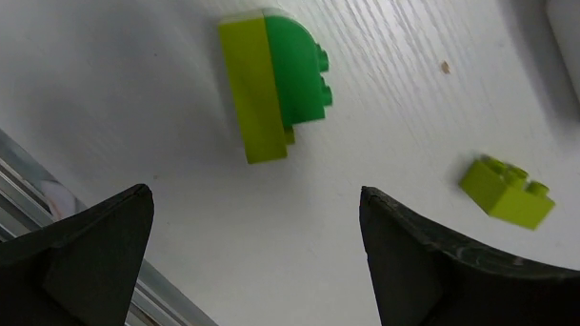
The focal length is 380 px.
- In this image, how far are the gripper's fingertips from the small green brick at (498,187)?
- That's about 13.4 cm.
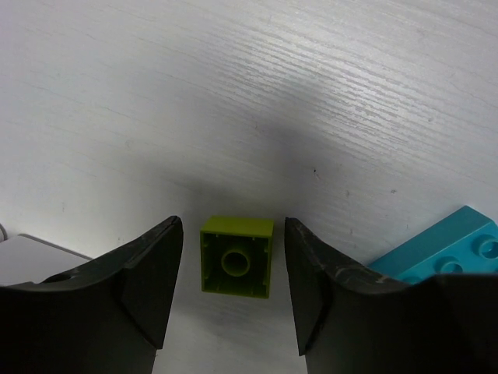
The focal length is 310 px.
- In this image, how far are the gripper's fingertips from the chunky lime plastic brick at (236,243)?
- That's about 1.5 cm.
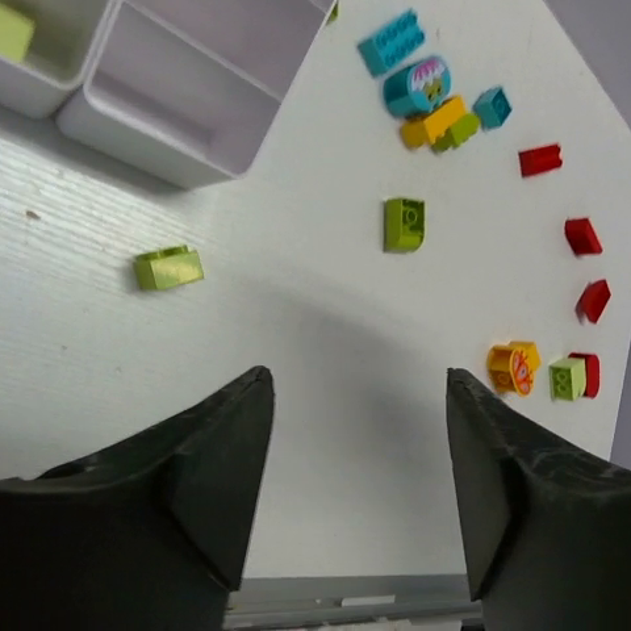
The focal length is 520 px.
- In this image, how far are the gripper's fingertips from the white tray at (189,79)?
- That's about 23.7 cm.
